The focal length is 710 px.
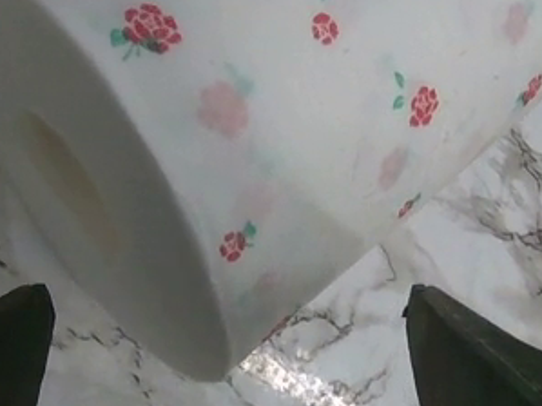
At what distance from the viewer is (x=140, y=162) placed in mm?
117

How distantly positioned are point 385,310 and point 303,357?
3.9cm

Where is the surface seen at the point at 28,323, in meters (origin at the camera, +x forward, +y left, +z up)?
(0.136, 0.047, -0.023)

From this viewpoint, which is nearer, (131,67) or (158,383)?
(131,67)

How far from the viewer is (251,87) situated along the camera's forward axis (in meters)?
0.122

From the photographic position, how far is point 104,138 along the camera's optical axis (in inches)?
4.81

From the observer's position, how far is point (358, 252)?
0.518 ft

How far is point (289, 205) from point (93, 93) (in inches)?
1.58

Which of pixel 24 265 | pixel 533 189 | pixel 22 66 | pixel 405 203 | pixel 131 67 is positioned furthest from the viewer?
pixel 533 189

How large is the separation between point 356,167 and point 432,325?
0.033m

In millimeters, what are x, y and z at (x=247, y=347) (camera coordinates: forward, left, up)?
(143, 5, -29)

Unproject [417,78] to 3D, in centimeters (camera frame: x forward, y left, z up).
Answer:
(14.5, -3.0, 2.5)

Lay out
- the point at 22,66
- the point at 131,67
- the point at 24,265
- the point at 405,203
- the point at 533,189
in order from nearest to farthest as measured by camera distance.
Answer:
the point at 131,67
the point at 22,66
the point at 405,203
the point at 24,265
the point at 533,189

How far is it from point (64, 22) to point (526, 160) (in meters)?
0.247

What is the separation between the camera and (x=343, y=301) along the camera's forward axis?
25.8 cm

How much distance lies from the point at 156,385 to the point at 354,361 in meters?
0.076

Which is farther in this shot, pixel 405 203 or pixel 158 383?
pixel 158 383

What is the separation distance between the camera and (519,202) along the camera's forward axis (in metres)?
0.308

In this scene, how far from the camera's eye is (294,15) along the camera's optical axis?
0.128 m

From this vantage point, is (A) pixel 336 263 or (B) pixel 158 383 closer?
(A) pixel 336 263

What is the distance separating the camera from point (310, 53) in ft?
0.424

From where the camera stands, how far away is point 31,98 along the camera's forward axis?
141mm
